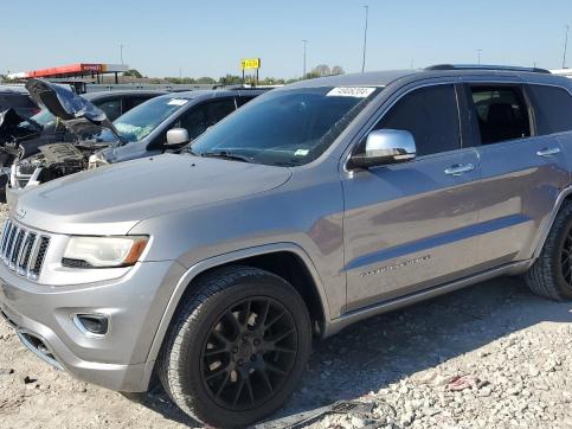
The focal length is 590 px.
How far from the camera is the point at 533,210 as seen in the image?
4332 mm

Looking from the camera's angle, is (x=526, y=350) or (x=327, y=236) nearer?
(x=327, y=236)

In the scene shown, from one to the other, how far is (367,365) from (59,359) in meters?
1.87

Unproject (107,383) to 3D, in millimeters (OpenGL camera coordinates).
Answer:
(-861, -813, -2846)

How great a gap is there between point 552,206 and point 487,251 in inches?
32.5

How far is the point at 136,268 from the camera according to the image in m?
2.72

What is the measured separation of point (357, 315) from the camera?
3.46 m

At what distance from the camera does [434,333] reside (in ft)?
13.9

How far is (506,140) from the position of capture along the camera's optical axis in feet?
14.0

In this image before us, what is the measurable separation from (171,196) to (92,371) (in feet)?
3.03

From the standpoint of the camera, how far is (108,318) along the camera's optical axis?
2731 millimetres

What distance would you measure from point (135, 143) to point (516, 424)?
5.14 m

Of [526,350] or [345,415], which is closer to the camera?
[345,415]

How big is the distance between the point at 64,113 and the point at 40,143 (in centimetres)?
173

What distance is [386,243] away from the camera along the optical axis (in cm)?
347

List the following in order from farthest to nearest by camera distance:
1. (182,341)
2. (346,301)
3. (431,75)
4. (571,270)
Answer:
(571,270) → (431,75) → (346,301) → (182,341)

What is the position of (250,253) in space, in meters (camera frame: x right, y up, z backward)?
(-0.18, -0.19, -2.97)

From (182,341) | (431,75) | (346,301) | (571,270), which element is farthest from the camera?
(571,270)

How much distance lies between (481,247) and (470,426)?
1.35 m

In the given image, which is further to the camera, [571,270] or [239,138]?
[571,270]

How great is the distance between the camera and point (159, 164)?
12.3 ft

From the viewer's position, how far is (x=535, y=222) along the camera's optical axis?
4370 millimetres

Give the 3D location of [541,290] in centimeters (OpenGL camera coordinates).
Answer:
(206, -62, -470)
